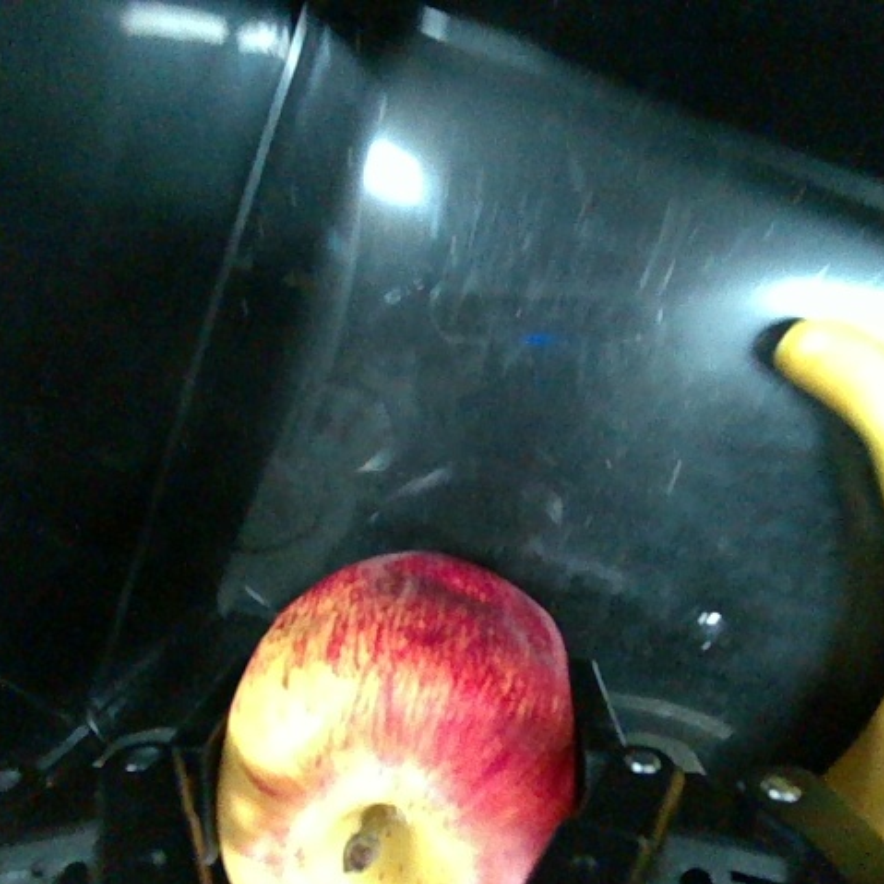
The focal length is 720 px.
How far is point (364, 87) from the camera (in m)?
0.17
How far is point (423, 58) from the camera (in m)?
0.17
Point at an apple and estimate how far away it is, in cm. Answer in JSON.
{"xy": [401, 739], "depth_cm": 11.5}
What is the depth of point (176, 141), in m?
0.14
